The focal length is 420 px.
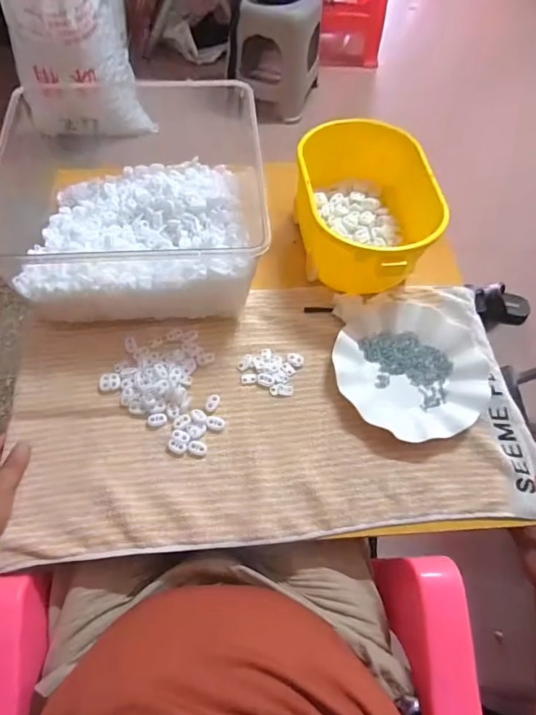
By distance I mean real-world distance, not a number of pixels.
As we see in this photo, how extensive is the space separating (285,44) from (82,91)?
67.9cm

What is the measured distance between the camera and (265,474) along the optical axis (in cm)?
45.9

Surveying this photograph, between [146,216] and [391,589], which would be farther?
[146,216]

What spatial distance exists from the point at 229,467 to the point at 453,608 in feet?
0.880

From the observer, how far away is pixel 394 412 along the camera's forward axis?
1.686ft

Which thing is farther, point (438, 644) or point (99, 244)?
point (99, 244)

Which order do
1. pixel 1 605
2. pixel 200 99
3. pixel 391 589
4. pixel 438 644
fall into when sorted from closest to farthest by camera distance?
pixel 1 605 → pixel 438 644 → pixel 391 589 → pixel 200 99

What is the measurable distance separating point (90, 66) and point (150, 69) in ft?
1.887

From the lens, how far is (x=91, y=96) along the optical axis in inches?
56.42

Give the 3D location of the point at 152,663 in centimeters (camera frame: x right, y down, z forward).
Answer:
(-8.6, 22.8, 28.0)

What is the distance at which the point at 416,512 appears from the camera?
0.461 metres

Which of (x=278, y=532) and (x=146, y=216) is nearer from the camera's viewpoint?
(x=278, y=532)

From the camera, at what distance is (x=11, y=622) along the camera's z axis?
1.171 ft

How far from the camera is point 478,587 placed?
89.4 cm

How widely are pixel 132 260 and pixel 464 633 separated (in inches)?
21.20

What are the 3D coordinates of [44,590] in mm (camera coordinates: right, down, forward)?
(-245, 255, 413)

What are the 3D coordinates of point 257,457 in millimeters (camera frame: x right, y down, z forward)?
(-13, 117, 469)

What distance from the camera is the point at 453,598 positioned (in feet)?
1.368

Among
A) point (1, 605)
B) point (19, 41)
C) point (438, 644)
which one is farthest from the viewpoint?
point (19, 41)

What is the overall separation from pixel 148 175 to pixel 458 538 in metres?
0.952

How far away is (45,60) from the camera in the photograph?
130.7 cm

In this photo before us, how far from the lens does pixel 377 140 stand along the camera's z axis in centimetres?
67.3

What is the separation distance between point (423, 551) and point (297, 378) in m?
0.684
